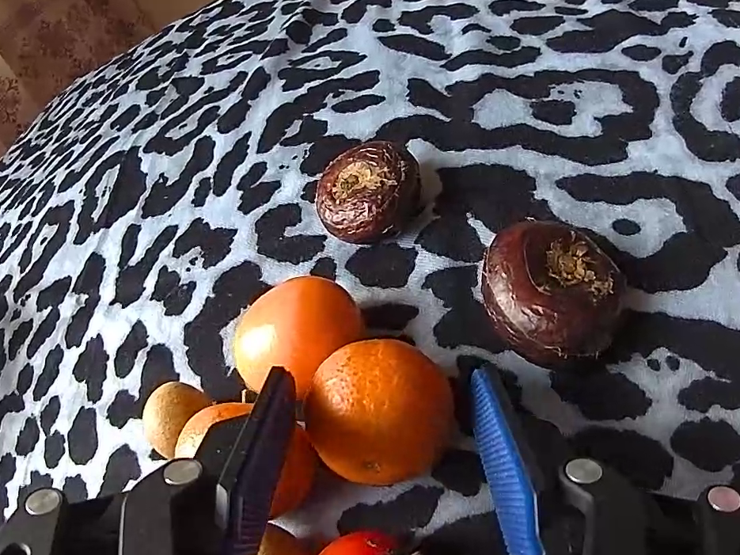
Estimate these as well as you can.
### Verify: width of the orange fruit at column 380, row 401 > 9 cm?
no

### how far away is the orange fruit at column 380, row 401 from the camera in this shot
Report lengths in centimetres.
11.0 cm or so.

